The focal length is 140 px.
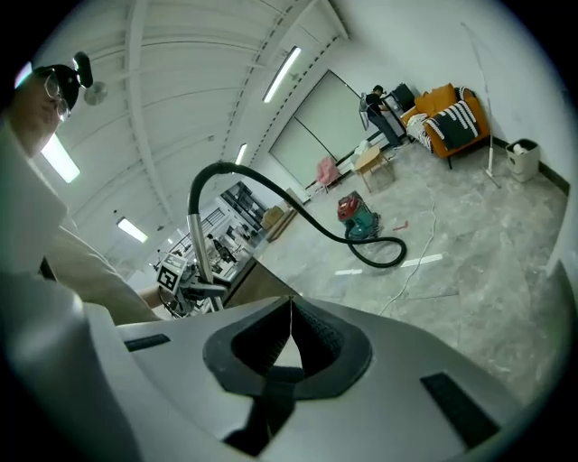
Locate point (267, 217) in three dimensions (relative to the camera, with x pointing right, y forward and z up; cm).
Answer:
(-102.0, 607.0, 63.4)

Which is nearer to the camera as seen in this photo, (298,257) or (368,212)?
(368,212)

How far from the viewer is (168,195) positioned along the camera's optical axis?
240.7 cm

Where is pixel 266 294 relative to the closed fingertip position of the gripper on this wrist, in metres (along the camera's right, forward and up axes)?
(-0.196, 0.997, -0.494)

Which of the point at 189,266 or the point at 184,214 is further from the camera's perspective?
the point at 184,214

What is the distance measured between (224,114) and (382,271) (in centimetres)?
339.5

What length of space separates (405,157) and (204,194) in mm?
5288

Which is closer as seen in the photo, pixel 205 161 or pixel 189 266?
pixel 189 266

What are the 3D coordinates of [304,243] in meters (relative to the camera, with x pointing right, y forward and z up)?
(0.272, 2.575, -0.231)

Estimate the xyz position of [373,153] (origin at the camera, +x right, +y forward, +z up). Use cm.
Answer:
(128.7, 176.5, 120.1)

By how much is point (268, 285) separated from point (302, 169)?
4.593 meters

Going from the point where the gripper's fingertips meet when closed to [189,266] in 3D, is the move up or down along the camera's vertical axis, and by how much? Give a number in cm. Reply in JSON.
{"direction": "down", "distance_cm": 4.7}

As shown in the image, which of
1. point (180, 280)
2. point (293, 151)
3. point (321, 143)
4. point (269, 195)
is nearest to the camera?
point (180, 280)

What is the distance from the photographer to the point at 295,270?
2024 mm

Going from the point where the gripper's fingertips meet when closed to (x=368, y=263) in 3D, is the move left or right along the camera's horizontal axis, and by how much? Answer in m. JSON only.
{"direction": "right", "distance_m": 0.656}

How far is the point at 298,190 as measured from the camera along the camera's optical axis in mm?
5365

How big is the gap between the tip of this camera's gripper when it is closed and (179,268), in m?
0.332

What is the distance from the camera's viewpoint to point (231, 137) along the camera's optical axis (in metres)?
2.685

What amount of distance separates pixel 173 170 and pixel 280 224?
12.557 feet

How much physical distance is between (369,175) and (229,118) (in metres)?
3.148

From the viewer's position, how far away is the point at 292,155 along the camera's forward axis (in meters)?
4.566

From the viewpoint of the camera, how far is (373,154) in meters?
1.747

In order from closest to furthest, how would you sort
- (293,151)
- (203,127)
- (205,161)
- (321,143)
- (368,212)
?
(368,212)
(203,127)
(205,161)
(321,143)
(293,151)

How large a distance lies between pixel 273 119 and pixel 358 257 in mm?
4661

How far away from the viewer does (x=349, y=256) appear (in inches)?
53.45

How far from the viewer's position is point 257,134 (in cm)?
376.2

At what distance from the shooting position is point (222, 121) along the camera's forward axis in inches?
83.64
